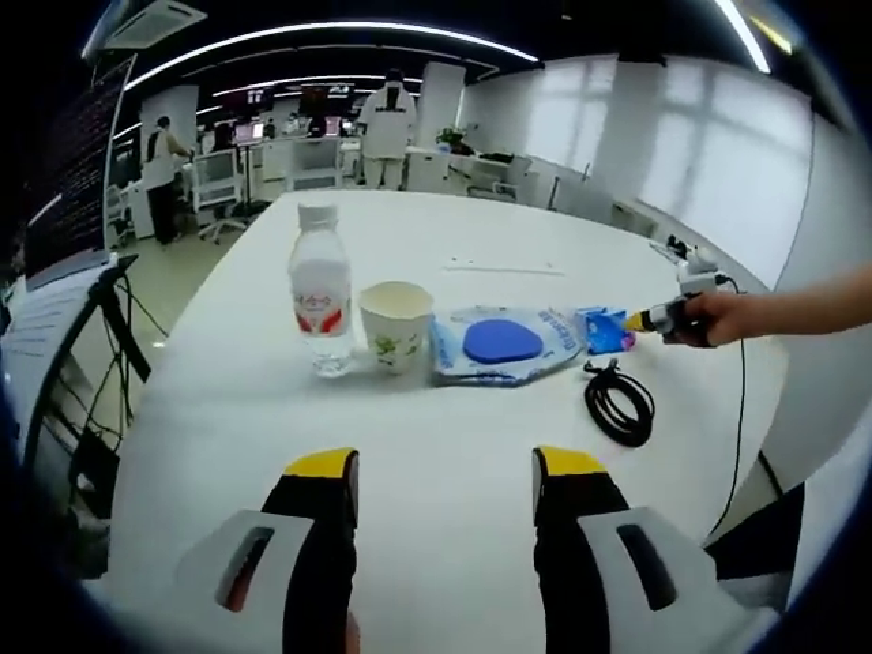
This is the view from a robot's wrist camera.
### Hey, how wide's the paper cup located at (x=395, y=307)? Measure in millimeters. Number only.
63

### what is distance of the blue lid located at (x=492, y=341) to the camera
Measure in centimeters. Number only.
35.9

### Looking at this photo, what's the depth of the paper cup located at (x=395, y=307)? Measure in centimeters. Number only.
27.5

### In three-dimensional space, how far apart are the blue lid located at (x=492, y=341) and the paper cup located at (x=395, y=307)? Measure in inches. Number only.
5.5

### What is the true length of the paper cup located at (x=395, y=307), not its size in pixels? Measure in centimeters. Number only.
9.2

